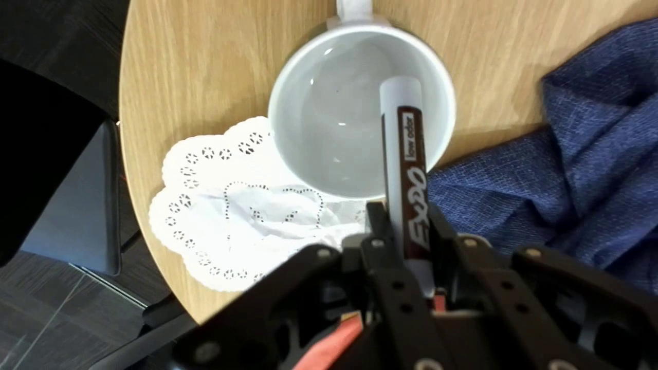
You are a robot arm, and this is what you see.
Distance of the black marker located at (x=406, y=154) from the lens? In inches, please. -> approx. 6.4 in
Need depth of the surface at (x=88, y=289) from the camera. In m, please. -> approx. 1.621 m
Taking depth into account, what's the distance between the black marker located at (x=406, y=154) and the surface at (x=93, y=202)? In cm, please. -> approx. 71.1 cm
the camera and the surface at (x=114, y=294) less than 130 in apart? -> yes
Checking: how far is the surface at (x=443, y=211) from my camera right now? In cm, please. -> approx. 38.6 cm
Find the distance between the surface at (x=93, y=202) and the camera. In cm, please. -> approx. 69.4 cm
